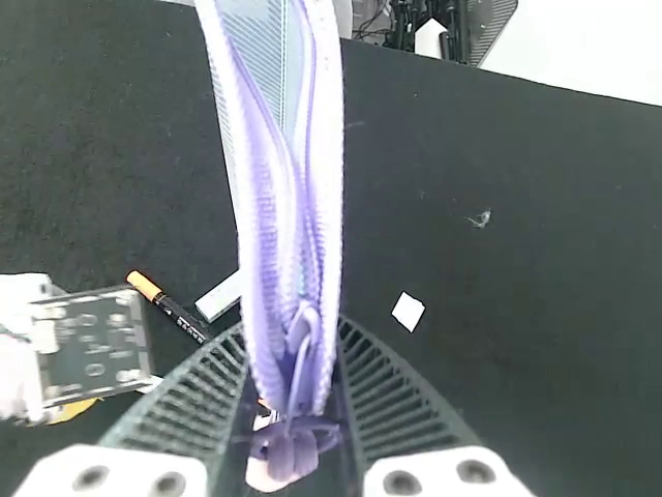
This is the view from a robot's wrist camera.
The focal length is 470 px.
Question: If I'm facing the camera, should I look to my right or left of the small white scrap at pixel (409, 312) to find the translucent purple pouch at pixel (280, 155)?
Answer: Right.

Question: If the aim is to nudge the small white scrap at pixel (409, 312) so it ends up nearer the translucent purple pouch at pixel (280, 155), should the gripper contact the small white scrap at pixel (409, 312) on its left or right side from the camera's perspective?
Answer: Right.

Question: A time-of-flight sensor at the camera times light round trips. Which gives the shorter round trip: the small white scrap at pixel (409, 312) or the translucent purple pouch at pixel (280, 155)?
Answer: The translucent purple pouch.

